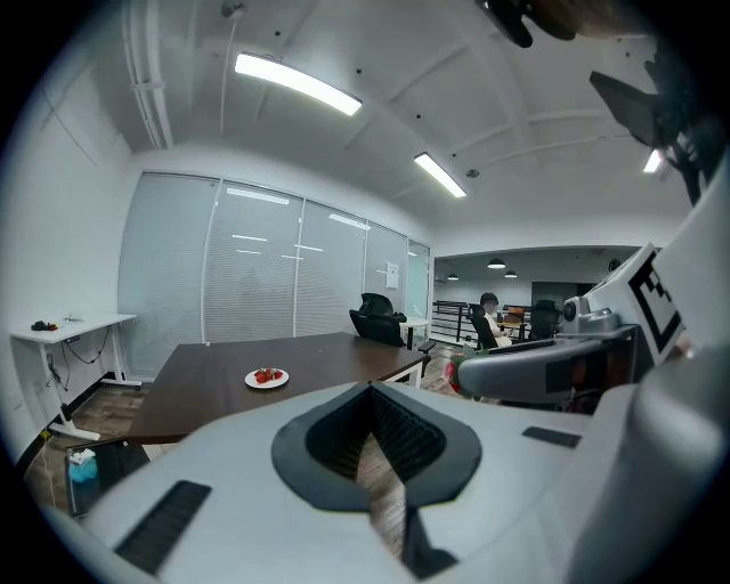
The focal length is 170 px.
Q: How much distance lies between the plate at <265, 378> and the seated person at <489, 313>, point to point? (Unit: metres) No need to be exact.
A: approximately 2.3m
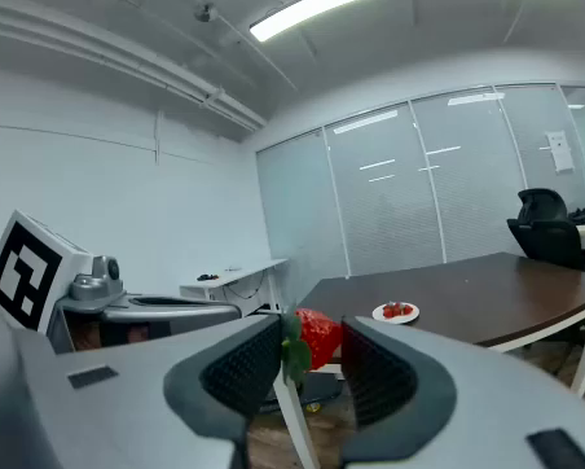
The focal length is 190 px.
Q: How much distance lies between the surface at <405, 170> and the surface at <286, 193>, point to point? (Unit: metres) No need to be exact.
A: approximately 1.5m
